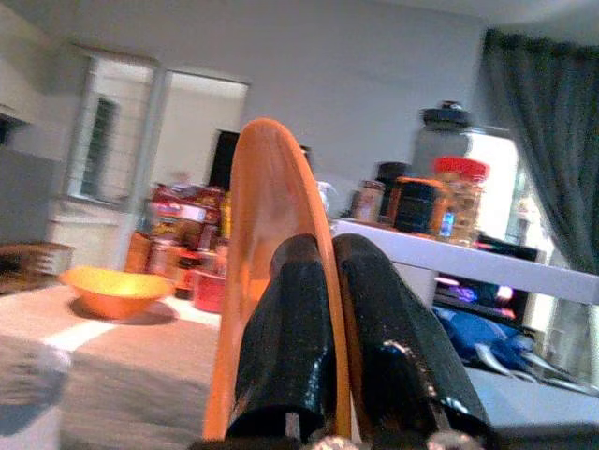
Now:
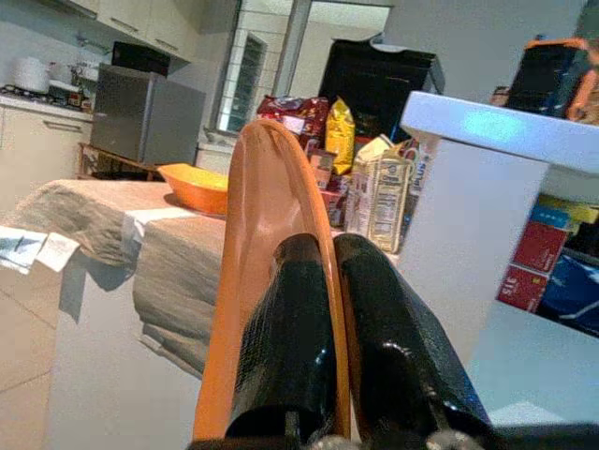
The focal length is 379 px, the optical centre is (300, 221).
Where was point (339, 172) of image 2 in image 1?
hidden
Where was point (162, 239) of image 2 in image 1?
[96, 365]
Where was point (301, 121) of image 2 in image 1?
[202, 210]
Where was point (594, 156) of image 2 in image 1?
[460, 269]
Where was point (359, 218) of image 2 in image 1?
hidden
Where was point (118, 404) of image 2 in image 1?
out of view
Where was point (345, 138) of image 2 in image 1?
hidden
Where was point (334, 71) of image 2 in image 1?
[221, 160]
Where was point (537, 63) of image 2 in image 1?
[411, 196]
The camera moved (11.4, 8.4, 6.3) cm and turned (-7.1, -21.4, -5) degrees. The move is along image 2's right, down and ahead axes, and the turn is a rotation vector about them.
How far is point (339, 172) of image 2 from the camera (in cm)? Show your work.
Same point in image 1: hidden, so can't triangulate
Estimated depth ≈ 85.2 cm
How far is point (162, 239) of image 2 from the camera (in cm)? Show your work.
Same point in image 1: (96, 365)
Lens distortion: small
Without the rotation = (96, 365) rotated by (7.1, 21.4, 5) degrees = (250, 290)
Disparity in x = 250 − 162 = 88 px
Pixels from centre = 250 − 300 = -50 px
Depth = (focal length × move right − pixels from centre × move ahead) ÷ disparity = (379 × 11.4 − (-50) × 6.3) ÷ 88 = (4320.6 − (-315)) ÷ 88 = 4635.6 ÷ 88 = 52.7 cm
